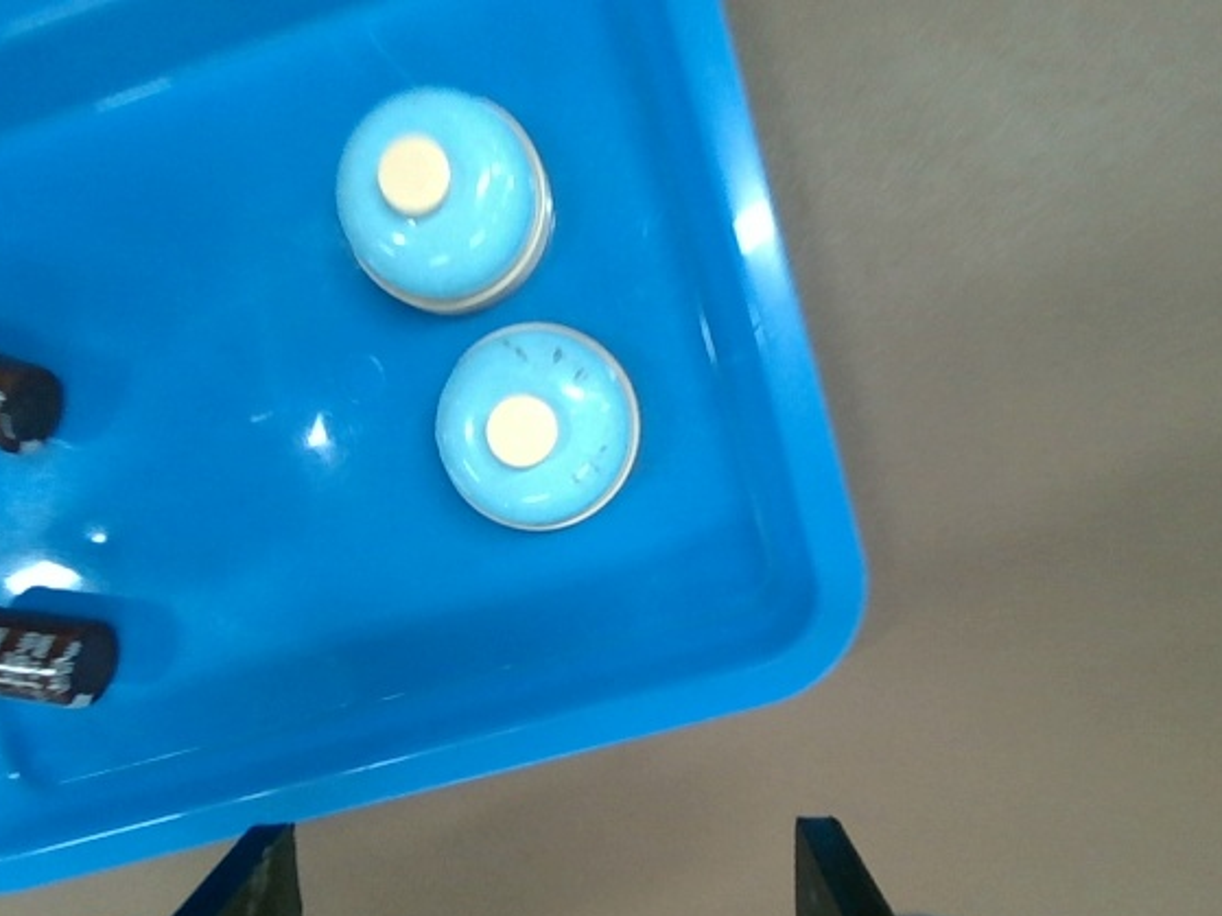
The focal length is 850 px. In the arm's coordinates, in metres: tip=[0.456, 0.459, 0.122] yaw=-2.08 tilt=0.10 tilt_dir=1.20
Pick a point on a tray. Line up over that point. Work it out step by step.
Tray: at (342, 639)
Where the gripper would land: (601, 658)
Offset right in the image ≈ -0.092 m
Offset up in the image ≈ 0.005 m
Image right, in the arm's axes = (cos(yaw), sin(yaw)) = (cos(-2.08), sin(-2.08)) = (-0.487, -0.873)
Image up, in the arm's axes = (-sin(yaw), cos(yaw)) = (0.873, -0.487)
Move = offset right × image right + offset up × image up = -0.092 × (-0.487, -0.873) + 0.005 × (0.873, -0.487) = (0.049, 0.078) m
New position = tip + move = (0.456, 0.459) + (0.049, 0.078) = (0.505, 0.537) m
Distance to move = √(0.049² + 0.078²) = 0.092 m
Already lined up (within 0.02 m)? 0.092 ≥ 0.02, so no
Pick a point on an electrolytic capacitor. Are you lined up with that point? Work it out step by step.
Electrolytic capacitor: at (40, 656)
Where the gripper would land: (601, 658)
Offset right in the image ≈ -0.180 m
Offset up in the image ≈ 0.006 m
Image right, in the arm's axes = (cos(yaw), sin(yaw)) = (cos(-2.08), sin(-2.08)) = (-0.487, -0.873)
Image up, in the arm's axes = (-sin(yaw), cos(yaw)) = (0.873, -0.487)
Move = offset right × image right + offset up × image up = -0.180 × (-0.487, -0.873) + 0.006 × (0.873, -0.487) = (0.093, 0.154) m
New position = tip + move = (0.456, 0.459) + (0.093, 0.154) = (0.549, 0.613) m
Distance to move = √(0.093² + 0.154²) = 0.180 m
Lined up (within 0.02 m)? 0.180 ≥ 0.02, so no
